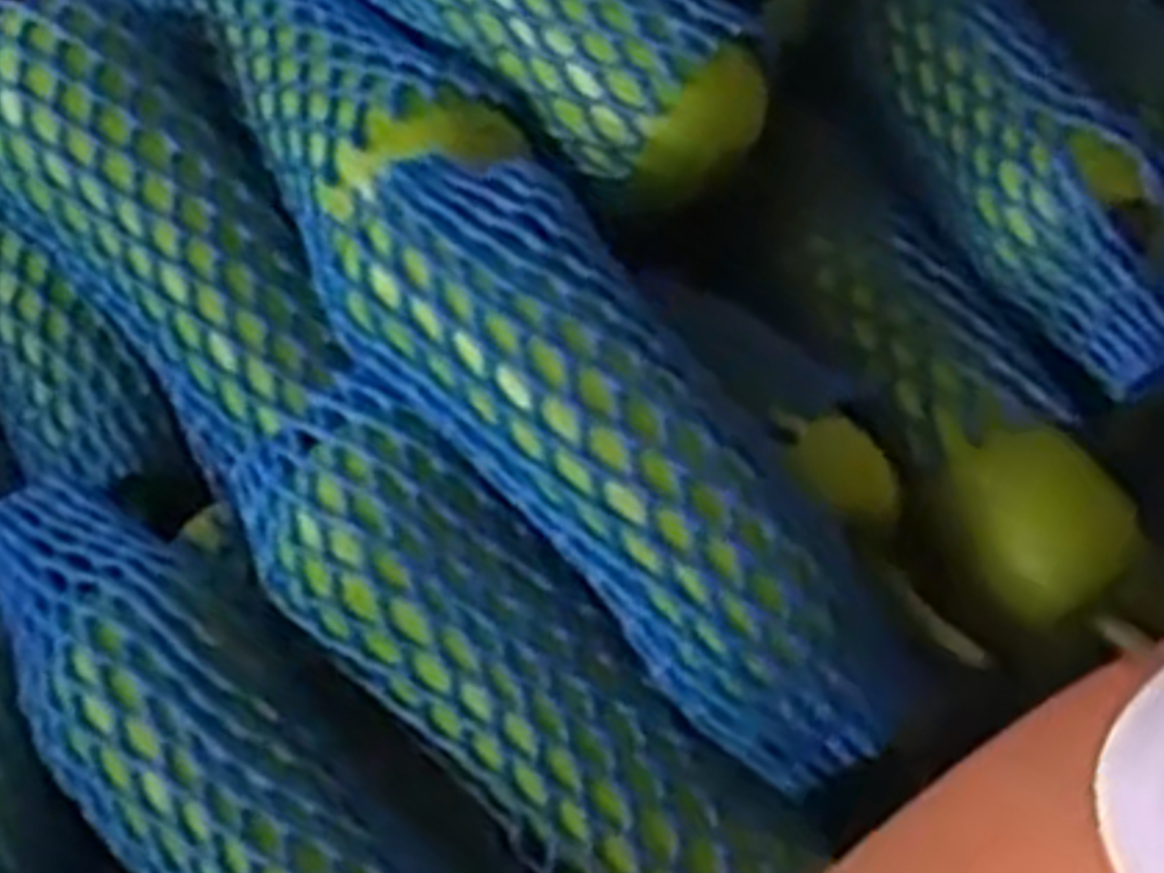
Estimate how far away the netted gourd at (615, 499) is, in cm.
54.4
